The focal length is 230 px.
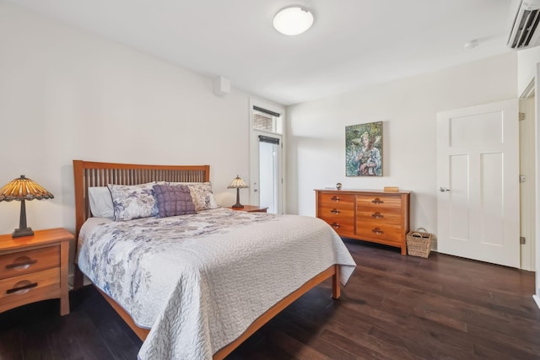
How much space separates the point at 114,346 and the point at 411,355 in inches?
75.0

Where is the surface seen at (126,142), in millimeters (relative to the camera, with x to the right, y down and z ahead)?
(-1691, -437, 2738)

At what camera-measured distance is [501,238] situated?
279 cm

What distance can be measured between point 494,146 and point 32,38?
5059 millimetres

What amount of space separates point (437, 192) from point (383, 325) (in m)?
2.35

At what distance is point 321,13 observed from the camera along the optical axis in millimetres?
2186

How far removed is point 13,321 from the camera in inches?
71.1

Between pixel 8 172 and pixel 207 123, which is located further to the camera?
pixel 207 123

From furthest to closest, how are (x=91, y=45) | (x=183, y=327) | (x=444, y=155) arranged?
(x=444, y=155)
(x=91, y=45)
(x=183, y=327)

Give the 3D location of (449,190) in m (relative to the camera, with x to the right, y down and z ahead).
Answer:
(2.43, 0.14, 3.16)

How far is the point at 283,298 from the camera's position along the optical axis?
5.15 ft

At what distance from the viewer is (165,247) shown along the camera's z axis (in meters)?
1.32

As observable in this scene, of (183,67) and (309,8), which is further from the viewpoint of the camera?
(183,67)

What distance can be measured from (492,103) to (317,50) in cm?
223

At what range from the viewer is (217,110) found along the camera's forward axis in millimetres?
3727

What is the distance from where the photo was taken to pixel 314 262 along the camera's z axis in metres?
1.83

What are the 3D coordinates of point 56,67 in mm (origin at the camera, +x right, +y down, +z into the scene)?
(-2081, -1105, 2275)

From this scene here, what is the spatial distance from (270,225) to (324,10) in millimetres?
2004

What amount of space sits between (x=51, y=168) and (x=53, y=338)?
148 centimetres

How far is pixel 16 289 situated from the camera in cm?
171

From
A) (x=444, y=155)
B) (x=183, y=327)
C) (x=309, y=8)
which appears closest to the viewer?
(x=183, y=327)

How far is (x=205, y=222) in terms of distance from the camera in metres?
2.07

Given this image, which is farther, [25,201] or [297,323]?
[25,201]
